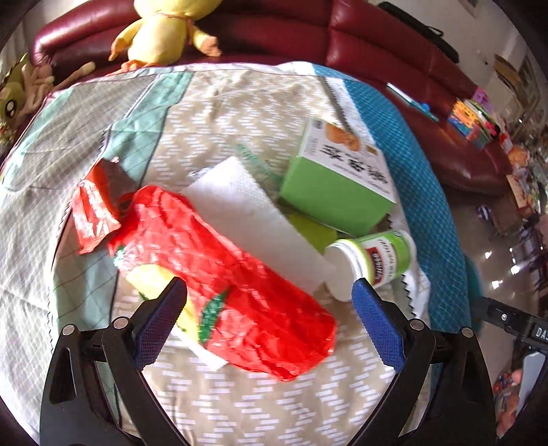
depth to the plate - Not in this picture
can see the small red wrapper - Yes
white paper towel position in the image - (x=253, y=219)
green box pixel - (x=336, y=178)
